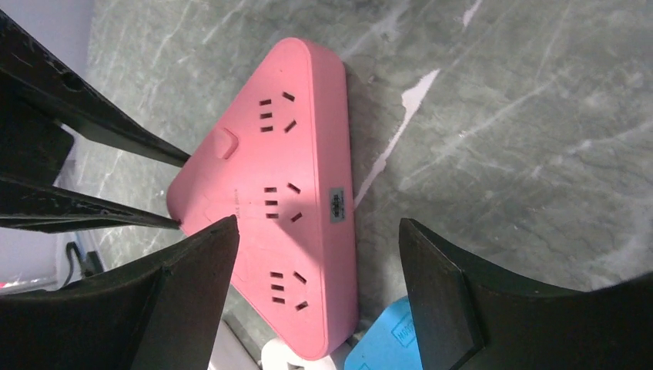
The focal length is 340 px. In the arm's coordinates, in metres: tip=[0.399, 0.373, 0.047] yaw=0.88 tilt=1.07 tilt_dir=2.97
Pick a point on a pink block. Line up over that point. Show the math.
Pink block: at (300, 193)
Spot straight below the gripper: (321, 225)
Gap right in the image ≈ -0.009 m
Gap up in the image ≈ 0.015 m
Image right, in the arm's axes = (cos(yaw), sin(yaw)) = (cos(0.88), sin(0.88)) = (0.637, 0.771)
Image up, in the arm's axes = (-sin(yaw), cos(yaw)) = (-0.771, 0.637)
Move = gap right × image right + gap up × image up = -0.009 × (0.637, 0.771) + 0.015 × (-0.771, 0.637) = (-0.017, 0.003) m
New position = tip + move = (0.399, 0.373) + (-0.017, 0.003) = (0.382, 0.376) m
Distance to move = √((-0.017)² + 0.003²) = 0.017 m
Lined up before moving (within 0.02 m)? 0.017 < 0.02, so yes
